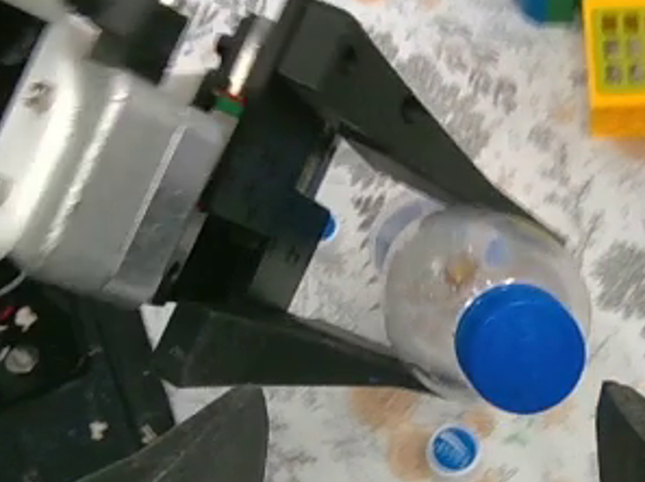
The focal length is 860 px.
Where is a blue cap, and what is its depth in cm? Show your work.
Location: (522, 350)
Endpoints: (473, 301), (567, 394)
Size in the image = √((567 − 473)² + (394 − 301)²) = 132 px
Real size ≈ 3.2 cm
Depth = focal length × real size / size in the image = 860 × 3.2 / 132 = 20.8 cm
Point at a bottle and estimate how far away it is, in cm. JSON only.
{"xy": [489, 305], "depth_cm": 20.7}
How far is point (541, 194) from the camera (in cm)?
53.9
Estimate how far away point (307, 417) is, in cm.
48.4
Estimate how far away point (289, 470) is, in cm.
47.0
